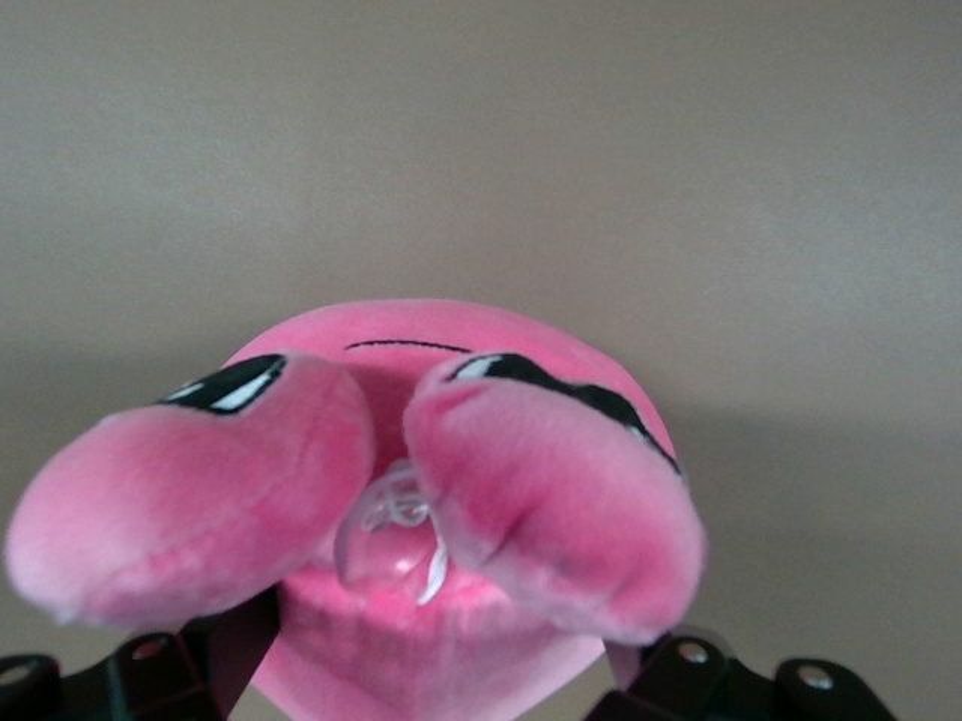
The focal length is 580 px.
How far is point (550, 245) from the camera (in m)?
0.264
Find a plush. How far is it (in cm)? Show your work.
Location: (453, 484)
Edge pixels: (17, 510), (695, 510)
Apparent size = 695 - 17 = 678 px
Real size ~ 10.7 cm
Depth = focal length * real size / apparent size = 580 * 10.7 / 678 = 9.2 cm
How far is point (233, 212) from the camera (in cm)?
26.4
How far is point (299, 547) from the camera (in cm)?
9.3
